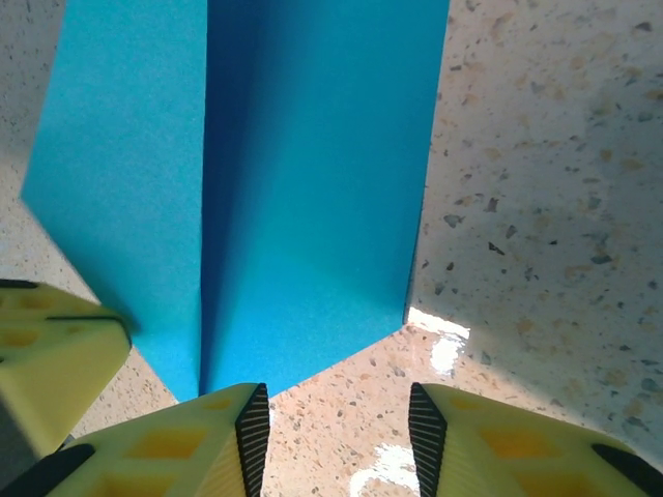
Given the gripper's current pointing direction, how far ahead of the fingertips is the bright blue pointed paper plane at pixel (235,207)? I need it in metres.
Approximately 0.054m.

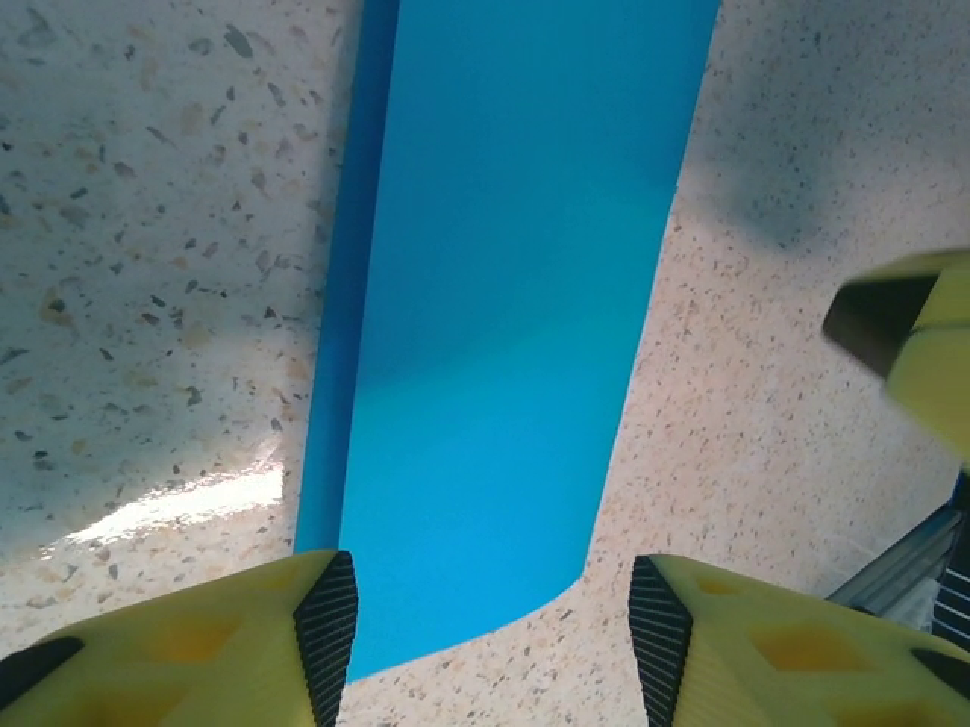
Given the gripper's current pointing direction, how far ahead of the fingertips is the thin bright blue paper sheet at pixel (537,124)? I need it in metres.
Approximately 0.073m.

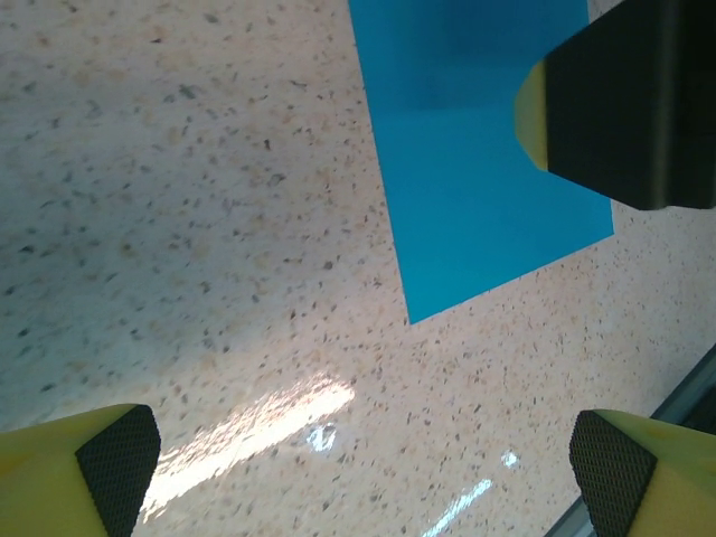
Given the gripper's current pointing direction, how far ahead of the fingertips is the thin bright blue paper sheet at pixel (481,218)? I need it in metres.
Approximately 0.137m.

